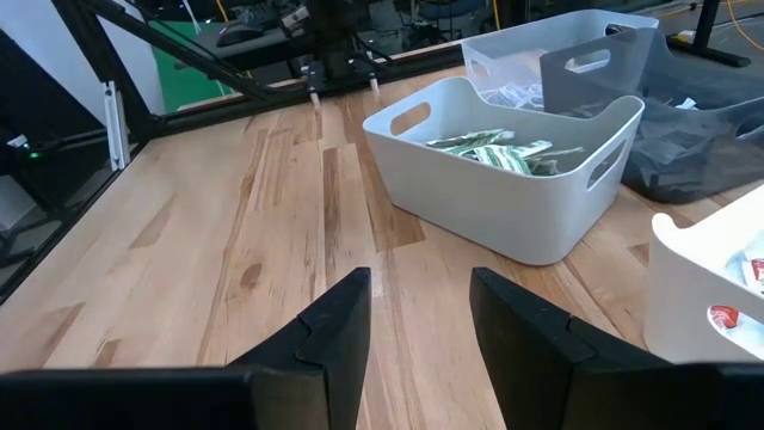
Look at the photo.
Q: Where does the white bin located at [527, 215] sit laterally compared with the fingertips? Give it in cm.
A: 8 centimeters to the right
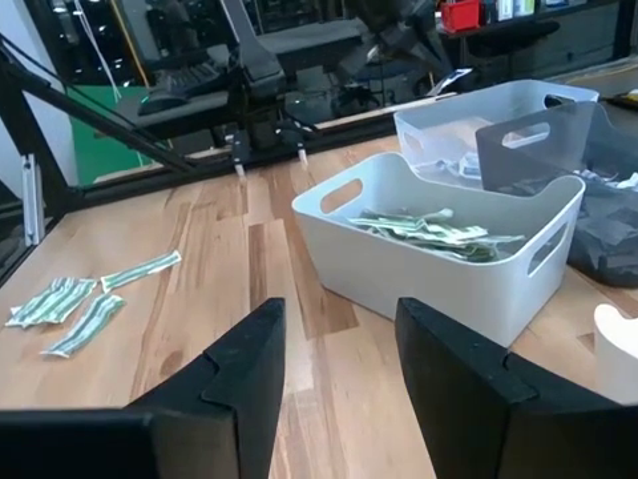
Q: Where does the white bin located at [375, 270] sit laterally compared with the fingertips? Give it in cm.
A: 4 centimeters to the right
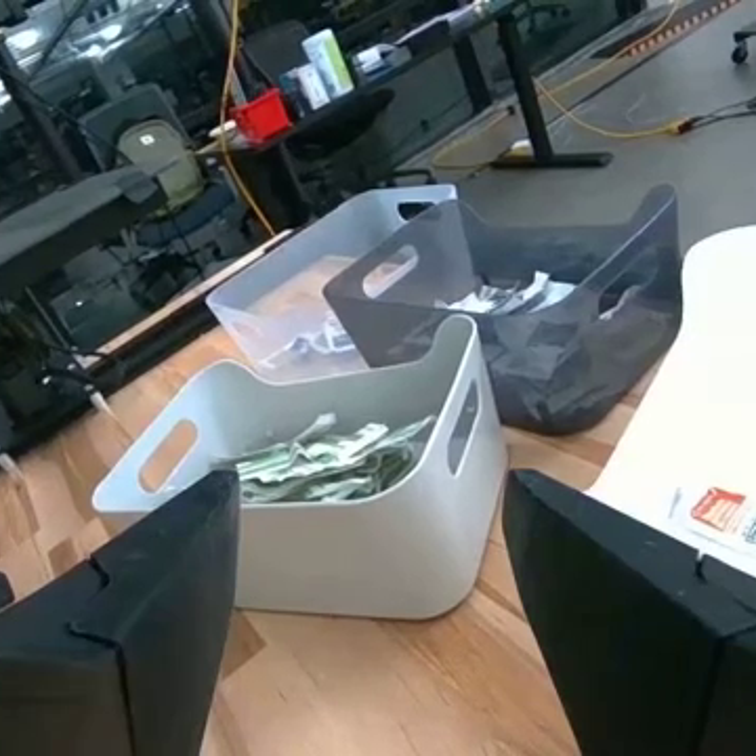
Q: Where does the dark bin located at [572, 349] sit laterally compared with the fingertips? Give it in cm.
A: 13 centimeters to the right
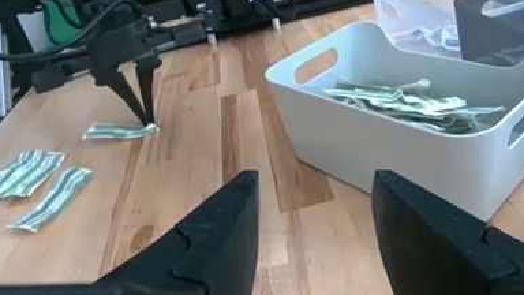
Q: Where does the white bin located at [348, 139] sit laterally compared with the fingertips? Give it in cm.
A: 4 centimeters to the right
